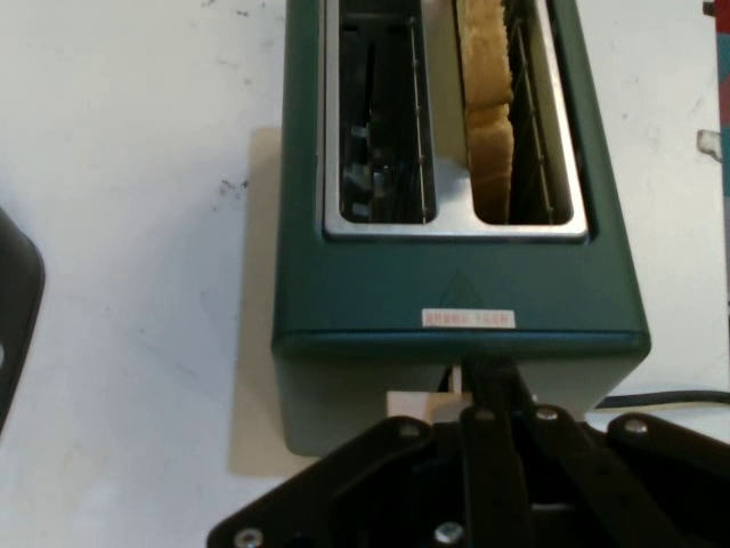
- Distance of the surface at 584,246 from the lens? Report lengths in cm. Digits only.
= 23.6
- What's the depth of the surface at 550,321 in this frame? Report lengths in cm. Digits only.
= 22.2
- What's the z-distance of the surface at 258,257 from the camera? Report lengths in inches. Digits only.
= 15.9
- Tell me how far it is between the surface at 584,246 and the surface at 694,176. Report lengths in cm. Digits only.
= 25.7
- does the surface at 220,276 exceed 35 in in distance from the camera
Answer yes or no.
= no
